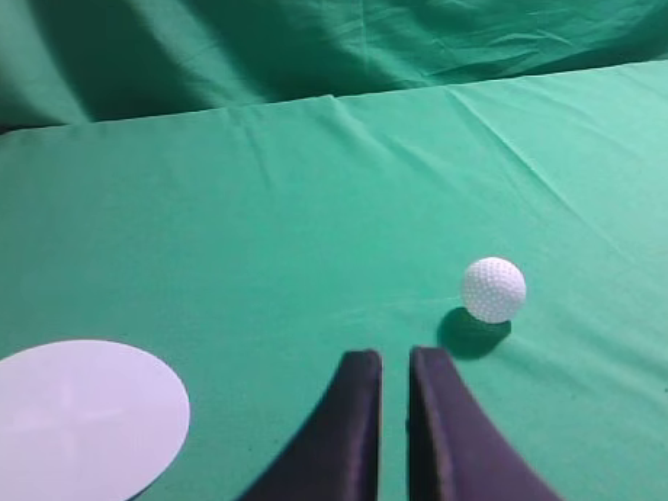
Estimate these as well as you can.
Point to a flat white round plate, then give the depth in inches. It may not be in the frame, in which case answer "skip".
[60, 430], 15 inches
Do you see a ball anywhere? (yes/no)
Yes
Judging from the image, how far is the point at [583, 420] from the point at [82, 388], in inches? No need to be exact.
10 inches
